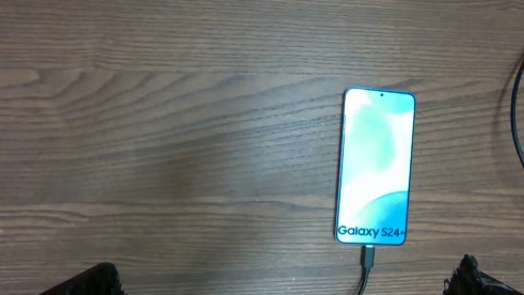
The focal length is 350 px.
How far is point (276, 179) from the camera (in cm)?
34.6
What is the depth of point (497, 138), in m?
0.381
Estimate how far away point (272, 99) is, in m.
0.345
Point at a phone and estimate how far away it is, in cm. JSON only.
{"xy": [379, 110], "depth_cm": 35.2}
